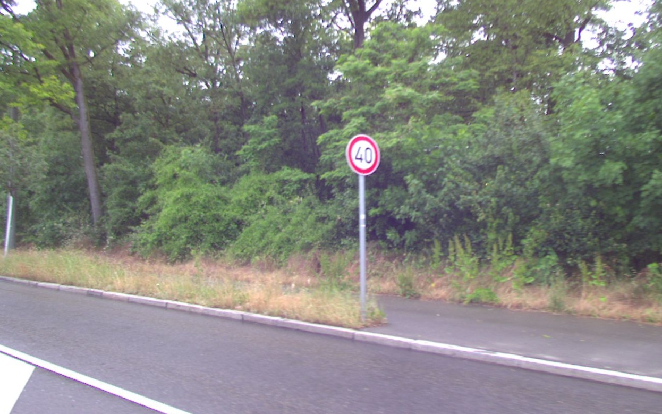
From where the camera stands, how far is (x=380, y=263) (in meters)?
14.2

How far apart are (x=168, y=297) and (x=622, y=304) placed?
8.53 metres

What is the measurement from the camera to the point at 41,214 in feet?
110

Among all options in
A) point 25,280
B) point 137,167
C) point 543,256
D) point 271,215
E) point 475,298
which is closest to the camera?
point 475,298

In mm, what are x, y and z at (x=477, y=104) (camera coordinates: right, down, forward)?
(4946, -3352, 17605)

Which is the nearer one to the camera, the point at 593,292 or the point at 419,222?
the point at 593,292

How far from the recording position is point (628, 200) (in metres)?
10.7

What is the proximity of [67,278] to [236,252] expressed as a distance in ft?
20.3

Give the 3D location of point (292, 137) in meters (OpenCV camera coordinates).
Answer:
(-1.73, -3.10, 24.35)

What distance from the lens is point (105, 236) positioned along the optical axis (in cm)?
2756

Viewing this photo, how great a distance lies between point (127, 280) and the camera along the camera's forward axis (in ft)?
39.5

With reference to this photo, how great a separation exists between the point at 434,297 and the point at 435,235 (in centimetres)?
207

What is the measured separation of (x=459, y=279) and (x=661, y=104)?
17.3 feet

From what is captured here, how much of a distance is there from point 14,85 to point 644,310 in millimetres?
26437

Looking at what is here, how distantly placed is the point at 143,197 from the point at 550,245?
16812 millimetres

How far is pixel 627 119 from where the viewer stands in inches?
414

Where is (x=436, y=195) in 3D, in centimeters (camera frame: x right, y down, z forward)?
(269, -27, 1339)

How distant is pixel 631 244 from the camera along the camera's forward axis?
12.4 meters

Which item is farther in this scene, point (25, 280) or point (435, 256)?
point (25, 280)

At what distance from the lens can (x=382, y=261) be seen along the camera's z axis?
46.6ft

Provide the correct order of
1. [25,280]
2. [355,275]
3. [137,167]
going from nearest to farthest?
[355,275] < [25,280] < [137,167]

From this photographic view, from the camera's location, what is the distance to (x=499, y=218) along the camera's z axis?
12.3 metres

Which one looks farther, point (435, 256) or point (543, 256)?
point (435, 256)
